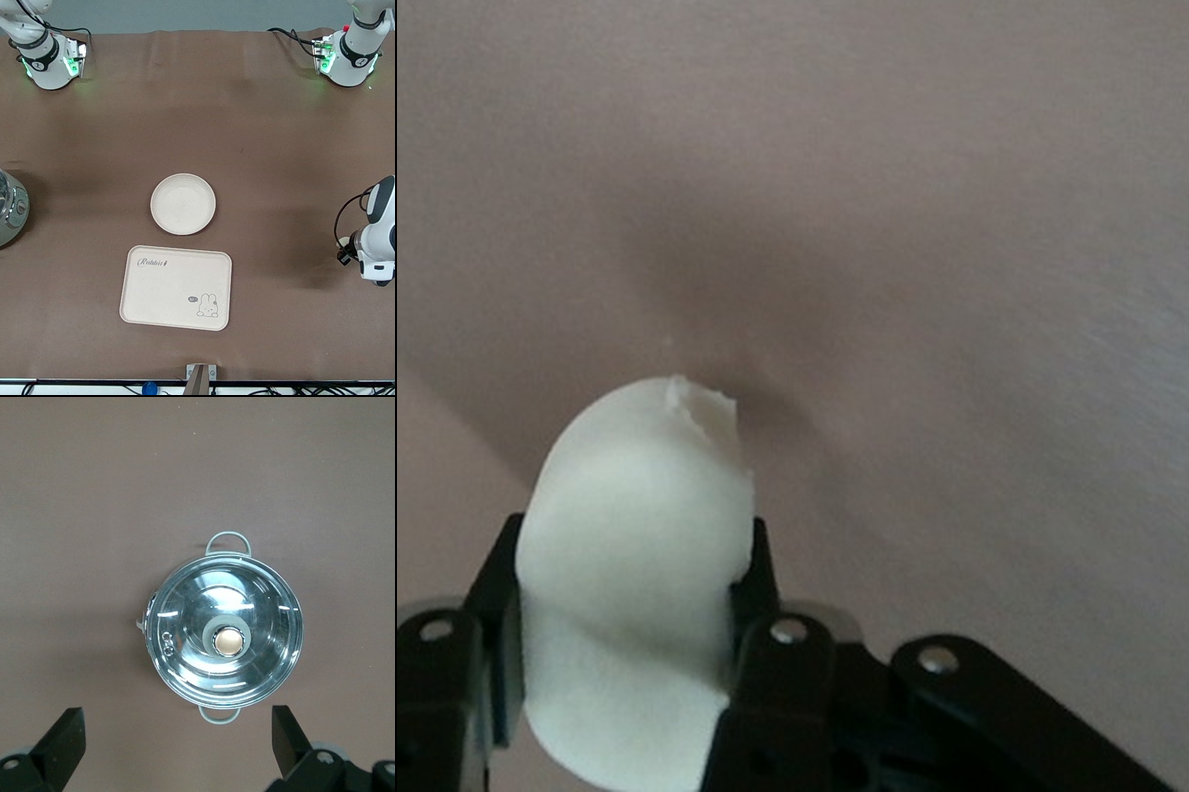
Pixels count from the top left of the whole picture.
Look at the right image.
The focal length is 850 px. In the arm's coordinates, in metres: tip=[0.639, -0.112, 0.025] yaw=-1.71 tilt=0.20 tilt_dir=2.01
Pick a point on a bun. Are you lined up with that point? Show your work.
Bun: at (634, 509)
Spot straight below the gripper: (632, 596)
Error right in the picture ≈ 0.007 m
Error up in the picture ≈ 0.033 m
Picture right, in the arm's axes = (cos(yaw), sin(yaw)) = (cos(-1.71), sin(-1.71)) = (-0.139, -0.990)
Picture up, in the arm's axes = (-sin(yaw), cos(yaw)) = (0.990, -0.139)
Move = error right × picture right + error up × picture up = 0.007 × (-0.139, -0.990) + 0.033 × (0.990, -0.139) = (0.032, -0.012) m
Goal = tip + move = (0.639, -0.112) + (0.032, -0.012) = (0.671, -0.124) m
Length of the move = √(0.032² + (-0.012)²) = 0.034 m
Lined up (within 0.02 m)? 0.034 ≥ 0.02, so no
